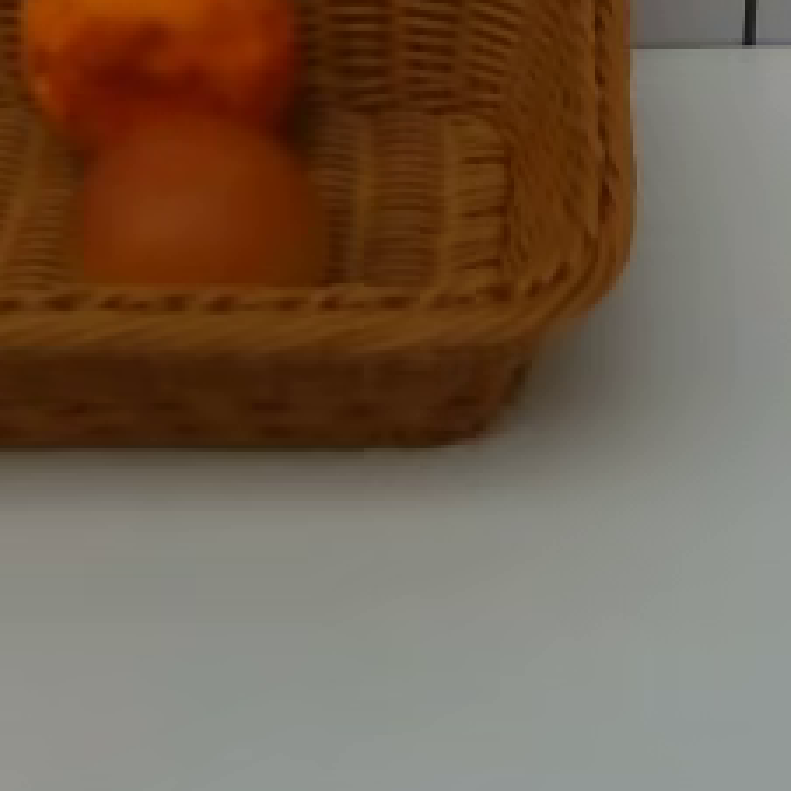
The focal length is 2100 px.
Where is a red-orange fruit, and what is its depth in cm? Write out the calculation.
Location: (201, 208)
Edge pixels: (78, 203), (320, 203)
Apparent size = 320 - 78 = 242 px
True size: about 6.2 cm
Distance = focal length * true size / apparent size = 2100 * 6.2 / 242 = 53.8 cm
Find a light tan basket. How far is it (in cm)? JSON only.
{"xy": [8, 383], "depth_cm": 51.7}
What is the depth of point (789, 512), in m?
0.54
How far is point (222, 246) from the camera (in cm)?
52.9
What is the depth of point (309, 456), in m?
0.55
